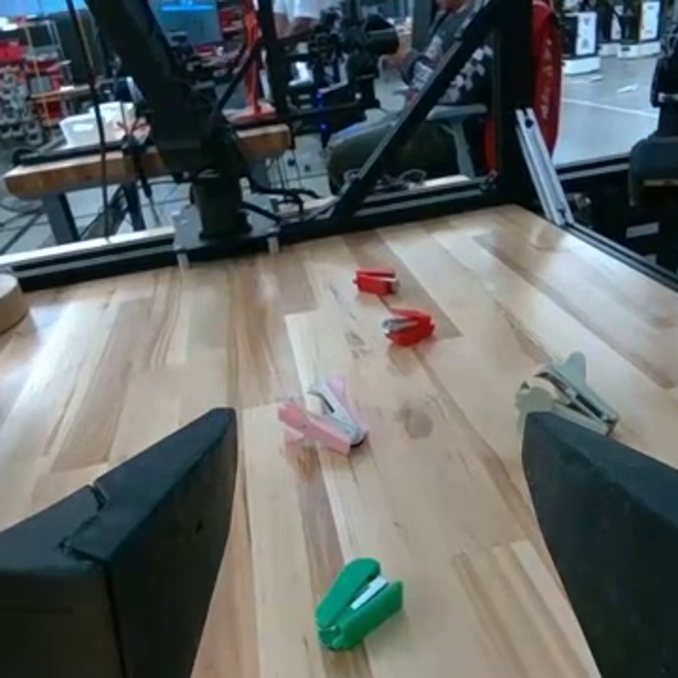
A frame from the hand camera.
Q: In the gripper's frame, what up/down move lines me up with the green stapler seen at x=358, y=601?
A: 13.8 cm down
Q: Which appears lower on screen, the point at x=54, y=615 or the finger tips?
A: The point at x=54, y=615
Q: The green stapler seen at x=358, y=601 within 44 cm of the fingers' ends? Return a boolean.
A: True
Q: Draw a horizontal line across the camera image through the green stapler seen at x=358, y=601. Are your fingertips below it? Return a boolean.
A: False
